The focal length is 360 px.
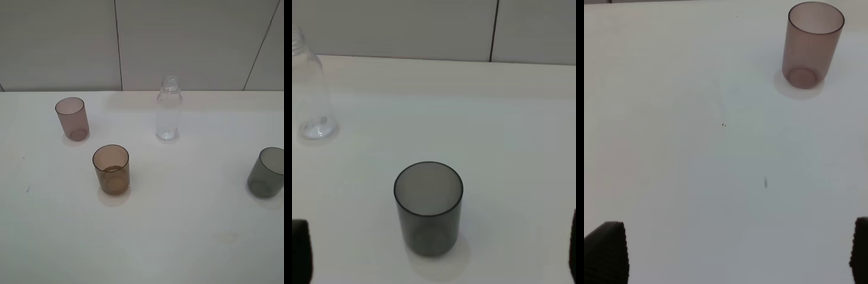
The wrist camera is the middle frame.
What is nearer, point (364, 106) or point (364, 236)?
point (364, 236)

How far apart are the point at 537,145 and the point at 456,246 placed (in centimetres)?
20.5

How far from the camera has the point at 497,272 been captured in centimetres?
39.1

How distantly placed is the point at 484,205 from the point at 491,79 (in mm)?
276

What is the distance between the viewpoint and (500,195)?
463 mm

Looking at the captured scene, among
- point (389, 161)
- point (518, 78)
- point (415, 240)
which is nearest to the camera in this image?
point (415, 240)

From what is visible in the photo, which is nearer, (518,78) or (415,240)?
(415,240)

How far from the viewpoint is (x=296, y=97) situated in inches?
19.13

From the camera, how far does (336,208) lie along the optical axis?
17.77 inches

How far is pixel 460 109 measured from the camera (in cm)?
58.7

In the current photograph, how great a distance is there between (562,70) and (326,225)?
1.600ft

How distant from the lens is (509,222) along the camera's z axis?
435mm

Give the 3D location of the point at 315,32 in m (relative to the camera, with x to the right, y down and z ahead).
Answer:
(-0.221, -0.204, 0.667)

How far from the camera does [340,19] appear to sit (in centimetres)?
64.6

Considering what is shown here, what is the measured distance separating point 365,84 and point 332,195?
0.247 meters

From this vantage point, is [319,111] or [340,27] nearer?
[319,111]

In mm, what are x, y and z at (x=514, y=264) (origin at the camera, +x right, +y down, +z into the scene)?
(88, 135, 397)

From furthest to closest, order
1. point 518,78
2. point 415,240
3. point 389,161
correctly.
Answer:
point 518,78 → point 389,161 → point 415,240

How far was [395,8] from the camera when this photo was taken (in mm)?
624

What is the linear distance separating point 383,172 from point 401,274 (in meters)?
0.151

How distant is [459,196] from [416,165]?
5.5 cm

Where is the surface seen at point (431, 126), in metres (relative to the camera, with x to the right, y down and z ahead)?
(-0.004, -0.024, 0.559)

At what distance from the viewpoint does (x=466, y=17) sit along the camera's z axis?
628 mm
